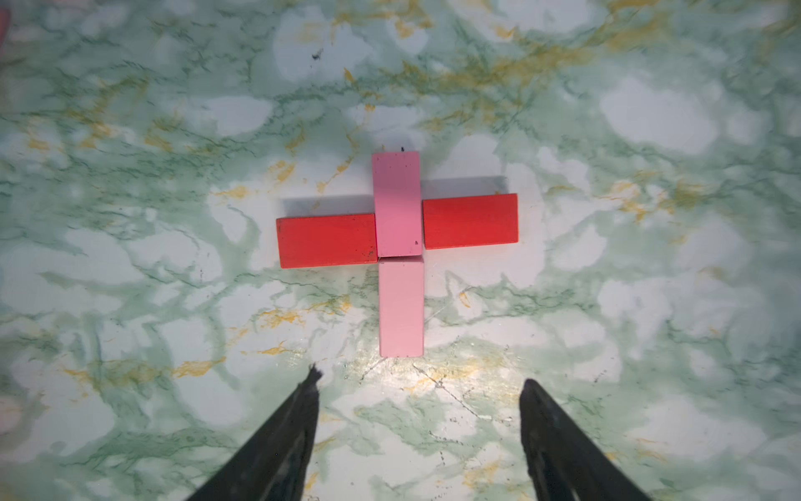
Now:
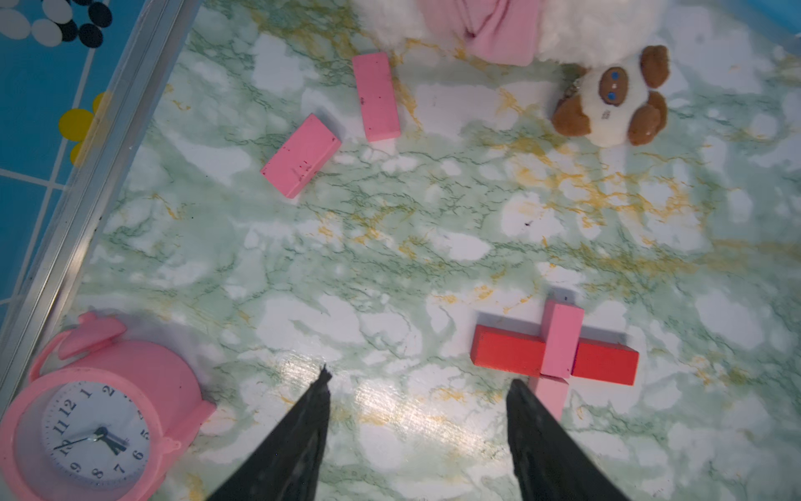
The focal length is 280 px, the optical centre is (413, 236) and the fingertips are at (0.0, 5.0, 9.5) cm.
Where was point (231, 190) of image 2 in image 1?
out of view
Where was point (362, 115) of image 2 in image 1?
out of view
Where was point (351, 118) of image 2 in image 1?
out of view
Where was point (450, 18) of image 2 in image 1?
out of view
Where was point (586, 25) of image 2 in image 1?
out of view
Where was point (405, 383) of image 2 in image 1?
[216, 317]
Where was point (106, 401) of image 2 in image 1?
out of view
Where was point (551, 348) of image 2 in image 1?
[384, 220]
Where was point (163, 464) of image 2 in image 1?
out of view
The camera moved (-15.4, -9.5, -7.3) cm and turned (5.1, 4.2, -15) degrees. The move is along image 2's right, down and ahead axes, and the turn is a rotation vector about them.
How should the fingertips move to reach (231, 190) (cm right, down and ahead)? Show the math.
Match in image 1: out of view, so can't triangulate
Estimated depth ≈ 23.0 cm
Right of the camera ≈ -15.1 cm
Down from the camera ≈ -3.6 cm
Offset = (right, down, depth) − fingertips = (-15.1, -3.6, 23.0) − (0.0, 5.0, 9.5) = (-15.1, -8.6, 13.5) cm
If I closed now, would that point be between the fingertips? no
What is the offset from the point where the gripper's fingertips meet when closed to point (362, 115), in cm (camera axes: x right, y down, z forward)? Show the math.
Match in image 1: out of view, so can't triangulate
Estimated depth ≈ 22.6 cm
Right of the camera ≈ -4.1 cm
Down from the camera ≈ -9.1 cm
Offset = (right, down, depth) − fingertips = (-4.1, -9.1, 22.6) − (0.0, 5.0, 9.5) = (-4.1, -14.1, 13.1) cm
If I closed now, would that point be between the fingertips? no
